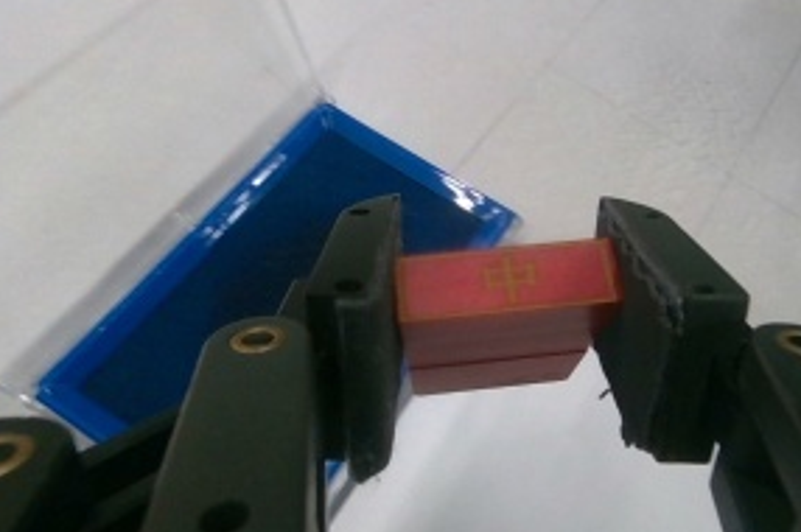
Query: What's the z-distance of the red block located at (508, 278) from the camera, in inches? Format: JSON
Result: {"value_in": 3.9}
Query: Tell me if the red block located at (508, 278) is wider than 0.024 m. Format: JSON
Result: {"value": true}
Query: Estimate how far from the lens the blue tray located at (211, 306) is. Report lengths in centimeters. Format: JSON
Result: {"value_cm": 18.3}
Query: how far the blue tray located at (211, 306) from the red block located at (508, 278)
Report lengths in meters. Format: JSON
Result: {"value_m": 0.118}
